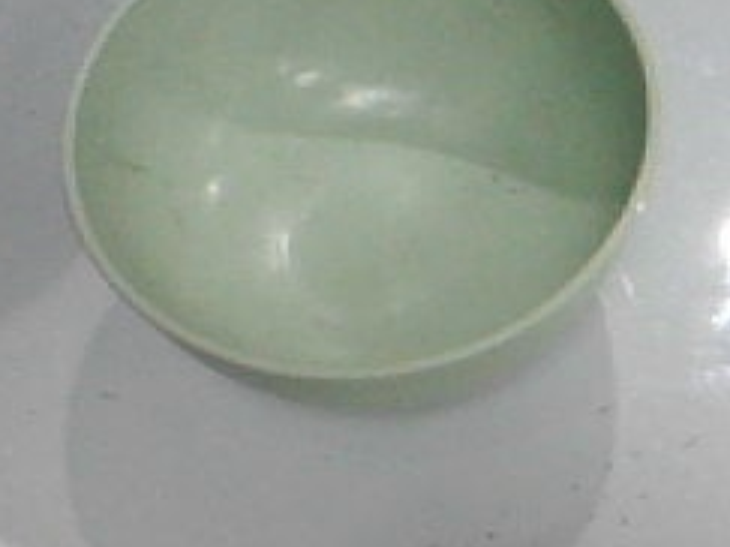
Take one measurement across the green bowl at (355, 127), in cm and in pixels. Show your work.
Physical size ~ 12.7 cm
Opposite edges: (67, 138), (644, 138)
Size in the image = 644 - 67 = 577 px
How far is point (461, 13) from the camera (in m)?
0.368
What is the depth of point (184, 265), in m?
0.354
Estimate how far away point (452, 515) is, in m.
0.355
